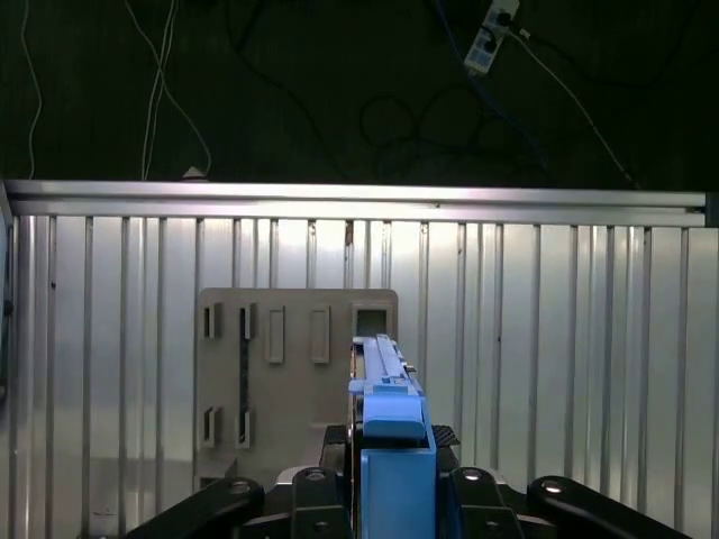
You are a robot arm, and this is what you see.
In three-dimensional space, how far apart are the slatted aluminium table at <540, 337> and pixel <161, 66>? [centimeters] Reply in plain English.
Answer: They're about 136.1 cm apart.
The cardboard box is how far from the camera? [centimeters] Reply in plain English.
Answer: There isn't a cardboard box in this view.
Any grey fixture plate in view?
Answer: yes
